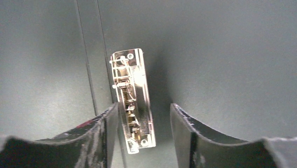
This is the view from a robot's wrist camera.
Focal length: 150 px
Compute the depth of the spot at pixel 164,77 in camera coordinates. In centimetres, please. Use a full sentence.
The spot at pixel 164,77 appears at a camera distance of 14.7cm.
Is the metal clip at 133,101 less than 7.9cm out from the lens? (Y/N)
N
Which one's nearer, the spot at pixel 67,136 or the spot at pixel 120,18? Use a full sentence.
Out of the spot at pixel 67,136 and the spot at pixel 120,18, closest to the camera is the spot at pixel 67,136.
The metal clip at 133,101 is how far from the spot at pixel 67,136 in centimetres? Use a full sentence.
As the crow flies, the spot at pixel 67,136 to the metal clip at 133,101 is 7.9cm.
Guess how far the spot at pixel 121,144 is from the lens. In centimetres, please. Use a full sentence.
The z-distance from the camera to the spot at pixel 121,144 is 15.4cm.
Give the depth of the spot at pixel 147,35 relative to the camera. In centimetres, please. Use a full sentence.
The spot at pixel 147,35 has a depth from the camera of 14.3cm.
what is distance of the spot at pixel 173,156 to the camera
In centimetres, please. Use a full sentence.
The range from the camera to the spot at pixel 173,156 is 15.4cm.
